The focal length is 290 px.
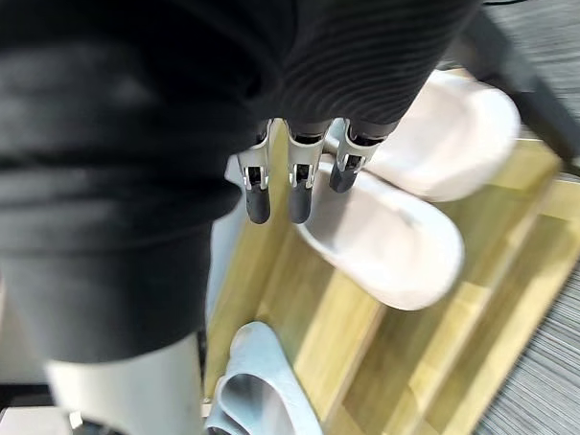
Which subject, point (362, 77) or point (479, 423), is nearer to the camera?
point (362, 77)

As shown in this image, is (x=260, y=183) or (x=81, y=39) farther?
(x=260, y=183)

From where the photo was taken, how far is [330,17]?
5.3cm

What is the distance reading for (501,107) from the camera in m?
0.217

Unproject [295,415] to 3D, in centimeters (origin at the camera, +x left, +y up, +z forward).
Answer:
(-0.6, -21.4, 30.8)

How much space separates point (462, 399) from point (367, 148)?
56.2 centimetres

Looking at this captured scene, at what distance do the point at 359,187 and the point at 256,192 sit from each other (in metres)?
0.160

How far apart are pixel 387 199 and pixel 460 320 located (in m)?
0.229

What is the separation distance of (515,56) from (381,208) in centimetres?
14.9

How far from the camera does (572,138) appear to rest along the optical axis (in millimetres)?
267

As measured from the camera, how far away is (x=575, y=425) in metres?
0.430

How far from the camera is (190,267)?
0.053 meters

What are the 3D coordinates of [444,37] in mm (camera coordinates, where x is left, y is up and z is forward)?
(-33, 38, 63)

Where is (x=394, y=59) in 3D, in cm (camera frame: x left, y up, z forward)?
(-2.3, 3.5, 6.5)

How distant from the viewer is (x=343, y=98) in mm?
76

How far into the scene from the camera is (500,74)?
21.8 centimetres

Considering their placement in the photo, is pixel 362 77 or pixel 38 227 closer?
pixel 38 227

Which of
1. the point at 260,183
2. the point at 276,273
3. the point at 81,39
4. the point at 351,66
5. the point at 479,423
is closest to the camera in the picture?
the point at 81,39

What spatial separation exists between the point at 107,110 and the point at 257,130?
0.108ft

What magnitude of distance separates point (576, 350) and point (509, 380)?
0.122 metres

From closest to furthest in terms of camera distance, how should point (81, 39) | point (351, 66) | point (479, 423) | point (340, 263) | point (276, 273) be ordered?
1. point (81, 39)
2. point (351, 66)
3. point (340, 263)
4. point (276, 273)
5. point (479, 423)

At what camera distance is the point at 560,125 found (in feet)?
0.838

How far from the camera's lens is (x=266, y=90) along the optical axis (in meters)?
0.058
